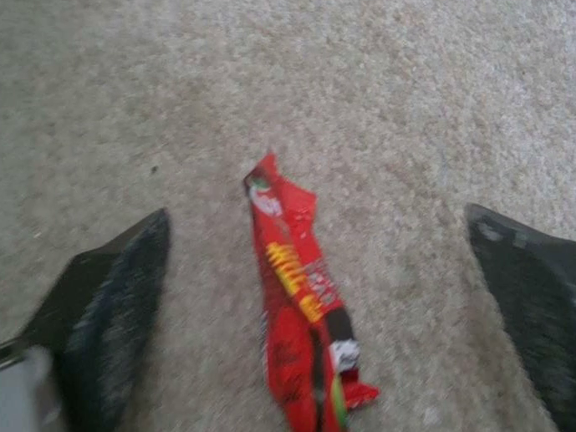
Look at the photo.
How long would a straight line from pixel <12, 68> to the small red wrapper at <299, 312> be? Roughly is fine. Answer: approx. 12 cm
Work out how far the small red wrapper at <299, 312> is from the camera's viewpoint. Roughly is fine. Answer: approx. 11 cm
need distance pixel <96, 121> to pixel <88, 382>
Roughly is fine. Answer: approx. 8 cm
Estimate the camera's range to pixel <60, 228>. Roughly is fine. Answer: approx. 12 cm
